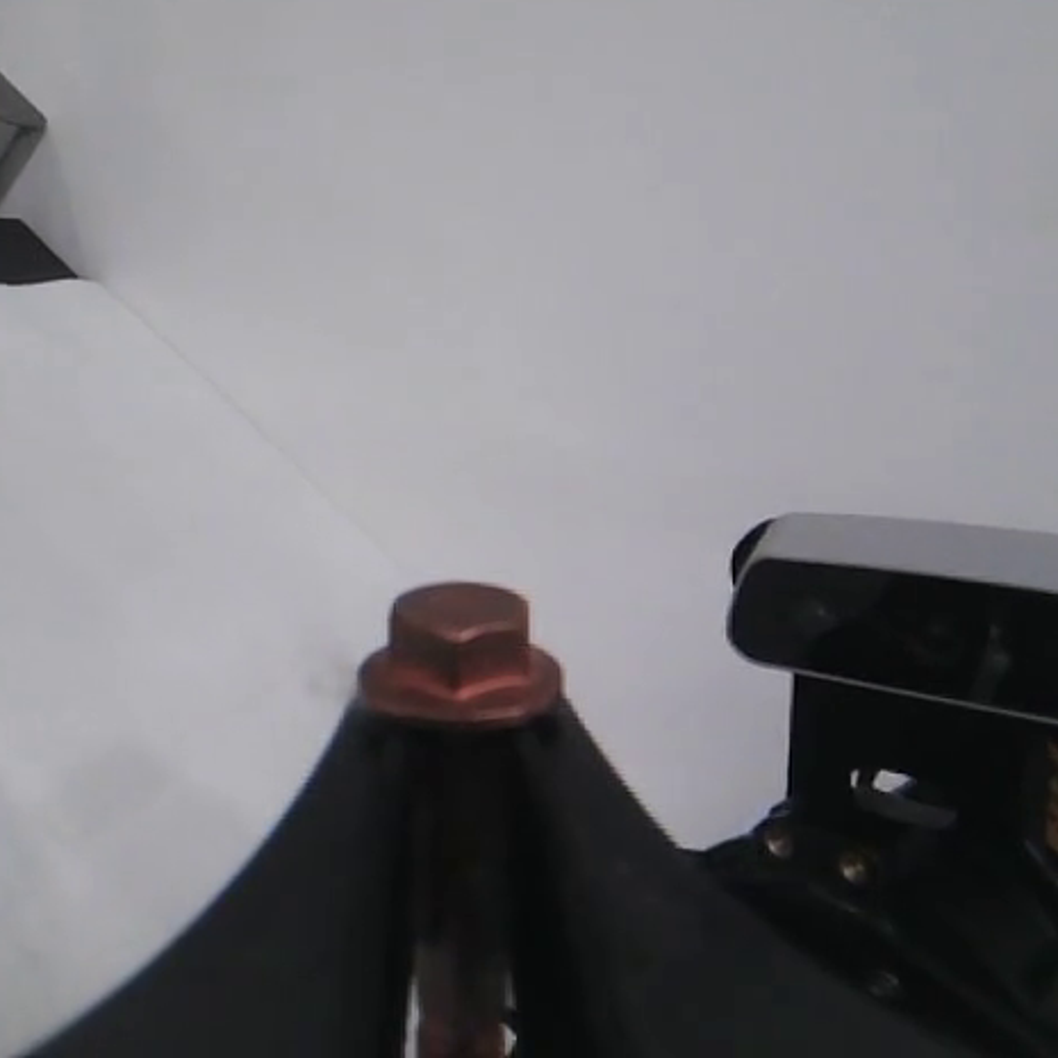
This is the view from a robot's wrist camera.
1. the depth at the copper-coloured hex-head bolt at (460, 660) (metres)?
0.105 metres
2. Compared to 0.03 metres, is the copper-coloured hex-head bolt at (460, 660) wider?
no
